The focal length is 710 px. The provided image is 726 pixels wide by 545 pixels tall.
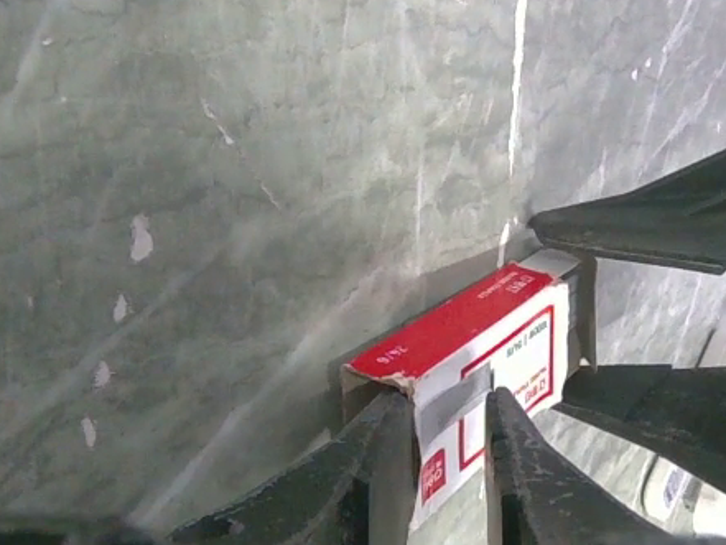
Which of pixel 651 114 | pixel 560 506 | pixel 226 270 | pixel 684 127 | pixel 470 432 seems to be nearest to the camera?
pixel 560 506

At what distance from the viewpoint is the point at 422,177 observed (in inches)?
6.29

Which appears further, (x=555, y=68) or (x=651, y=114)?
(x=651, y=114)

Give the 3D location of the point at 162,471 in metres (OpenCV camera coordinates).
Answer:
(-0.034, 0.034, 0.126)

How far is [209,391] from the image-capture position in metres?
0.13

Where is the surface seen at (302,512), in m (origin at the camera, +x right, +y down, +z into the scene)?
(-0.007, 0.027, 0.081)

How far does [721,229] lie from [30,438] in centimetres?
14.2

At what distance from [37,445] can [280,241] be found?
51mm

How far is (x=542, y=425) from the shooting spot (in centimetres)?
22.5

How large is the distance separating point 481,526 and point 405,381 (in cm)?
8.9

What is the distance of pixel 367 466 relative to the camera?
0.10 m

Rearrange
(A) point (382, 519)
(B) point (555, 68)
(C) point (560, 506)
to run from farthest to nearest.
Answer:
1. (B) point (555, 68)
2. (A) point (382, 519)
3. (C) point (560, 506)

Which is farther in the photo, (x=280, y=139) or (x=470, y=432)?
(x=470, y=432)

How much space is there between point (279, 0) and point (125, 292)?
0.05m

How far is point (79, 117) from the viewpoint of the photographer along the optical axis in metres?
0.11

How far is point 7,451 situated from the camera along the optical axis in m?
0.11

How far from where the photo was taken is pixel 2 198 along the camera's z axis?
10.1cm

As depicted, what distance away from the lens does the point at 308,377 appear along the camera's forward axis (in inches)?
5.77

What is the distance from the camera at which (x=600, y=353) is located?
24.7cm

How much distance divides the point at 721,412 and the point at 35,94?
172 millimetres

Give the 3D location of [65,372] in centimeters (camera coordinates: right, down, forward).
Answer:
(-4.3, 1.5, 11.1)

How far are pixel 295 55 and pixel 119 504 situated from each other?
0.267 ft

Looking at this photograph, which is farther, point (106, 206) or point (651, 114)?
point (651, 114)
